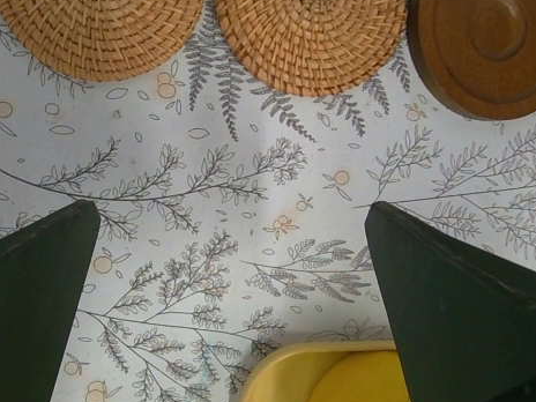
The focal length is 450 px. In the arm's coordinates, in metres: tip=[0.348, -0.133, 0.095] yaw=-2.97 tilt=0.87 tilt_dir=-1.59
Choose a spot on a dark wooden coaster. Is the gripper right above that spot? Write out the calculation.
Dark wooden coaster: at (494, 7)
Going straight down, the gripper lands at: (197, 186)
Offset right in the image ≈ 0.171 m
Offset up in the image ≈ 0.100 m
Image right, in the arm's axes = (cos(yaw), sin(yaw)) = (cos(-2.97), sin(-2.97)) = (-0.985, -0.171)
Image up, in the arm's axes = (-sin(yaw), cos(yaw)) = (0.171, -0.985)
Move = offset right * image right + offset up * image up = 0.171 * (-0.985, -0.171) + 0.100 * (0.171, -0.985) = (-0.151, -0.128) m
Target = tip + move = (0.348, -0.133) + (-0.151, -0.128) = (0.197, -0.261) m
Length of the move = sqrt((-0.151)^2 + (-0.128)^2) = 0.198 m
Lined up (within 0.02 m)? 0.198 >= 0.02, so no
